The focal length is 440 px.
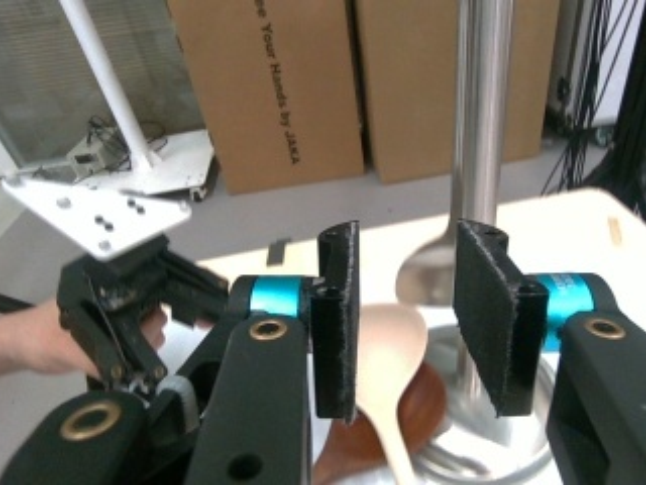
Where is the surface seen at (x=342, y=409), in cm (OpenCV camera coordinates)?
(0.4, 3.0, 7.9)

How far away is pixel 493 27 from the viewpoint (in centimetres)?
17.3

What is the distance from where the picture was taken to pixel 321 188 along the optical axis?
1903mm

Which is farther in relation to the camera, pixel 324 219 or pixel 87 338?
pixel 324 219

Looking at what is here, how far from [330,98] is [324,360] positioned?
1769 millimetres

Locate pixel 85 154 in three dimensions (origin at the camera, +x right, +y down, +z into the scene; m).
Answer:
(-1.095, -0.408, 2.138)

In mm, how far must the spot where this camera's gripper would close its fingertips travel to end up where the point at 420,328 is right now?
224

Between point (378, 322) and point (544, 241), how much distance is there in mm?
263

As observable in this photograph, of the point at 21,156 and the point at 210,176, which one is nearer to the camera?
the point at 210,176

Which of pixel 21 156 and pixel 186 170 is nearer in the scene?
pixel 186 170

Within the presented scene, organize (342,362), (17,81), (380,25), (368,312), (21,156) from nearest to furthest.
(342,362) → (368,312) → (380,25) → (17,81) → (21,156)

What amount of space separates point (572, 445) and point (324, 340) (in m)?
0.042

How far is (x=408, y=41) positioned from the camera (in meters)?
1.573

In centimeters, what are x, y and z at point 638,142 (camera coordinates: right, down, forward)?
(85.9, -27.2, 111.3)

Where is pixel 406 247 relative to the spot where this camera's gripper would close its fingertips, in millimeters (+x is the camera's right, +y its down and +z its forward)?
(81, 0, 402)

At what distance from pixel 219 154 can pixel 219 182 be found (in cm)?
24.5

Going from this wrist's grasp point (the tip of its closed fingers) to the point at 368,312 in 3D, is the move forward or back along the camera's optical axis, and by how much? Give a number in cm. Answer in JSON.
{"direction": "forward", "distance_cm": 21.7}

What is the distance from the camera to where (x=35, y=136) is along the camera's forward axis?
8.168 feet

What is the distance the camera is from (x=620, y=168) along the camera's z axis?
3.849 ft

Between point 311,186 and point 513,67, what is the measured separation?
956 millimetres

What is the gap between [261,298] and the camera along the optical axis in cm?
8.3

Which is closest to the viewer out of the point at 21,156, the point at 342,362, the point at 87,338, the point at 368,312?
the point at 342,362

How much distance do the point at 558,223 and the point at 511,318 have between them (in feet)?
1.697

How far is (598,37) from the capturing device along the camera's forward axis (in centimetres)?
96.3

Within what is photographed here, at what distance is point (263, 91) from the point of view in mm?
1719

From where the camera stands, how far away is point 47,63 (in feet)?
7.442

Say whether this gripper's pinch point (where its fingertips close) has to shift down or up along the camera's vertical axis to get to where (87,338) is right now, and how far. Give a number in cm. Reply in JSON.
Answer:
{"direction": "down", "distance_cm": 4.9}
